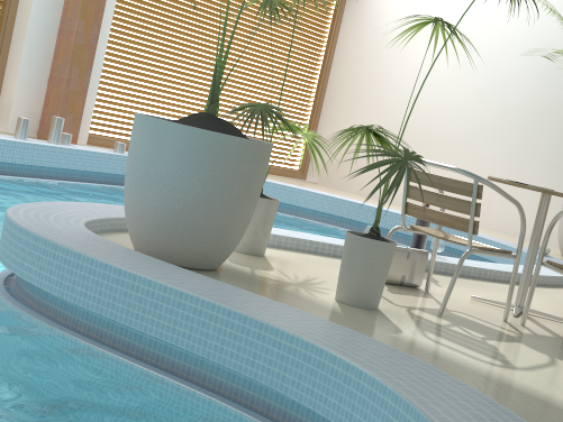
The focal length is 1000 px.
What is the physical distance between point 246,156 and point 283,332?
1367 mm

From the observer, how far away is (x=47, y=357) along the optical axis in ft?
12.0

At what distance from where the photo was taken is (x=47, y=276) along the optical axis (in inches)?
162

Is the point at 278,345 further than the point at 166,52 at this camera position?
No

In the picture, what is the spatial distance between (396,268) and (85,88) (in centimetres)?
620

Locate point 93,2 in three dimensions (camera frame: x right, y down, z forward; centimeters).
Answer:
(-196, -219, 1074)

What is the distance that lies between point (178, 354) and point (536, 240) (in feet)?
8.59

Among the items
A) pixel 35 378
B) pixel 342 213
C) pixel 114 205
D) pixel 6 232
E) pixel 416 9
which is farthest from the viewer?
pixel 416 9

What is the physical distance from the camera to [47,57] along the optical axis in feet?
35.5

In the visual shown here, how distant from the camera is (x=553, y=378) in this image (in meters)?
3.89

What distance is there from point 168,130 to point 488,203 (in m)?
9.09

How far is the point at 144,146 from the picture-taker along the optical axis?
14.9 feet

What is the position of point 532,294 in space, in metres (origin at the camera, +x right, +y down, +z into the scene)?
(1.31, 0.44, 5.11)

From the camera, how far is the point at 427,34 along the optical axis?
13745 mm

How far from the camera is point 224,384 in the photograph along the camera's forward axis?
364 centimetres

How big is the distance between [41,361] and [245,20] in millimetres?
10511

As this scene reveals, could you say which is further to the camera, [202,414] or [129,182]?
[129,182]

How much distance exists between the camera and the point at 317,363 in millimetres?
3201

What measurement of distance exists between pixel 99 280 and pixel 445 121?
1009 cm

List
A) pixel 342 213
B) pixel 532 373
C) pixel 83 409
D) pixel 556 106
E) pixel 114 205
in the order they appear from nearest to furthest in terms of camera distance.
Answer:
1. pixel 83 409
2. pixel 532 373
3. pixel 114 205
4. pixel 342 213
5. pixel 556 106

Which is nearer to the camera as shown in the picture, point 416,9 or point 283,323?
point 283,323

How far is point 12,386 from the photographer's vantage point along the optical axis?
324cm

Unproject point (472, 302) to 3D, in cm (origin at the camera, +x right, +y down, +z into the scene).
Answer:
(109, 52, 561)
